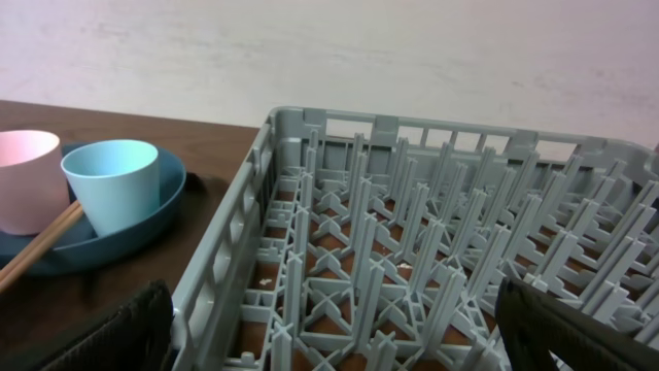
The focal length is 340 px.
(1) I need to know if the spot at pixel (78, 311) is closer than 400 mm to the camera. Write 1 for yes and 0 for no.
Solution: 1
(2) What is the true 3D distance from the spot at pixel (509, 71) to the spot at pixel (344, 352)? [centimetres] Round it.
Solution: The distance is about 52 cm.
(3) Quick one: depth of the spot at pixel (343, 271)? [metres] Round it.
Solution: It's about 0.31 m away.
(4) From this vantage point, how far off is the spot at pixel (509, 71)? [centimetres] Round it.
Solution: It's about 55 cm away.
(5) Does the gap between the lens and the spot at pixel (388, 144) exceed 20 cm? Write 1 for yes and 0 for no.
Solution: 1
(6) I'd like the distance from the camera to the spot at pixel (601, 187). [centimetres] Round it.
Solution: 41 cm from the camera.
